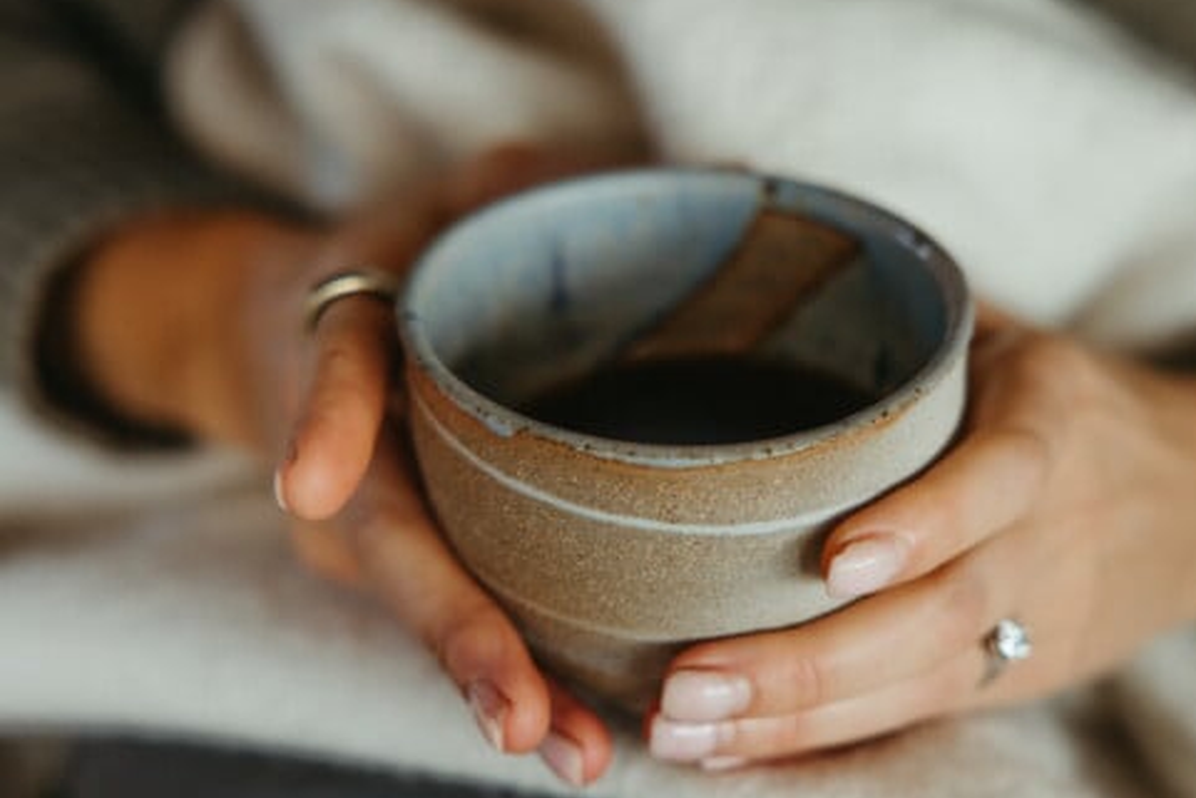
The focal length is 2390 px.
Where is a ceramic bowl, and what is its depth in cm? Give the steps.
Pixel: (667, 503)
Opposite edges: (438, 518), (946, 254)
Span in pixels = sqrt((946 - 438)^2 + (518 - 254)^2) = 573 px
Real span ≈ 10.5 cm
Depth = focal length * real span / span in pixels = 2390 * 10.5 / 573 = 43.8 cm
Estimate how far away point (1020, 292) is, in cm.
55.6
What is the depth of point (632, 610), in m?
0.421
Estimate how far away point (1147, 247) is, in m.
0.578
